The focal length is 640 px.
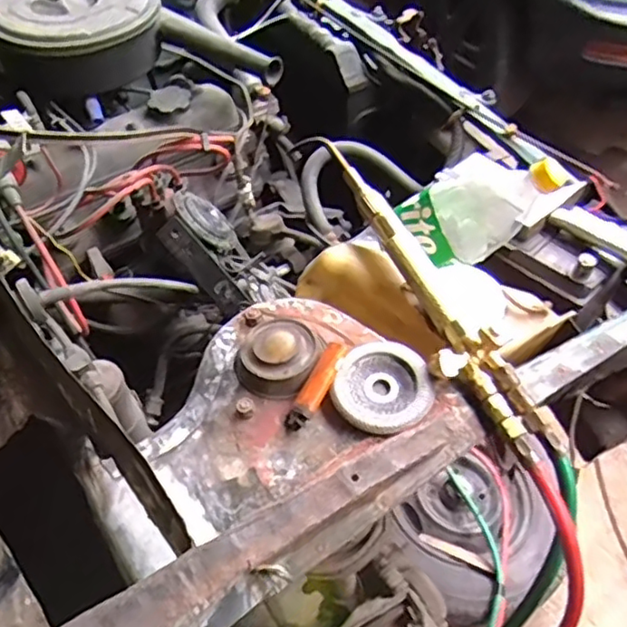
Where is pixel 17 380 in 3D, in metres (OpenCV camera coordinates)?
(-0.262, 0.059, 0.565)

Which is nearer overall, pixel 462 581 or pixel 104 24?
pixel 104 24

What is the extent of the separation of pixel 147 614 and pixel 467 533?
3.770 feet

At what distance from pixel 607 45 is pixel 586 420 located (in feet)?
4.950

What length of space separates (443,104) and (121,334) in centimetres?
56.1

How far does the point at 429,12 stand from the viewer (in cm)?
254.1

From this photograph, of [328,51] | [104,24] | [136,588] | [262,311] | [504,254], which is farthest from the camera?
[328,51]

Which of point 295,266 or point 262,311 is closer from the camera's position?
point 262,311

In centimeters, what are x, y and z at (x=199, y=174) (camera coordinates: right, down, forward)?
(-17.2, -21.1, 96.7)

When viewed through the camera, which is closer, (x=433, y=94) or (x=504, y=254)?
(x=504, y=254)

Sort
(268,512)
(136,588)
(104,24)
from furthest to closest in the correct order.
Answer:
1. (104,24)
2. (268,512)
3. (136,588)

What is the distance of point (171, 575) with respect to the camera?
1.326 ft

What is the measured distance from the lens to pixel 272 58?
88.4 centimetres

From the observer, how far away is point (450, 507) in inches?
56.69

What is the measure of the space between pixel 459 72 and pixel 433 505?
165.7cm

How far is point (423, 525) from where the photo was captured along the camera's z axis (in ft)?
4.728

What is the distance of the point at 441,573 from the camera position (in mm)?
1349

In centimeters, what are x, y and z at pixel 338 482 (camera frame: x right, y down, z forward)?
(1.8, 12.1, 45.5)

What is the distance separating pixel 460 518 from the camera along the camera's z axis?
4.681 feet

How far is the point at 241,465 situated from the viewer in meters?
0.504

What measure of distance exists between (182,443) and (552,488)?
29.1 cm

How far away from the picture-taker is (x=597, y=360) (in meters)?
0.573

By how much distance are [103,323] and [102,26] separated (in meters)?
0.410
